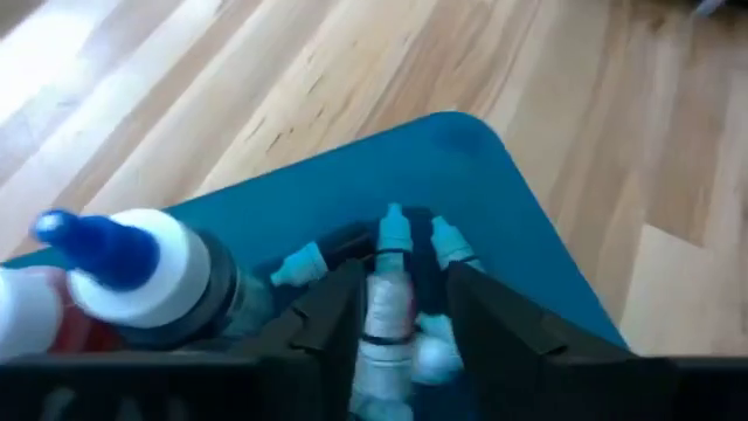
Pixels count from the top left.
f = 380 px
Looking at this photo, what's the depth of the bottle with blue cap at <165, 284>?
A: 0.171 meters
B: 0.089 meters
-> B
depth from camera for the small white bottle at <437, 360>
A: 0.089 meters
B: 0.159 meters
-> B
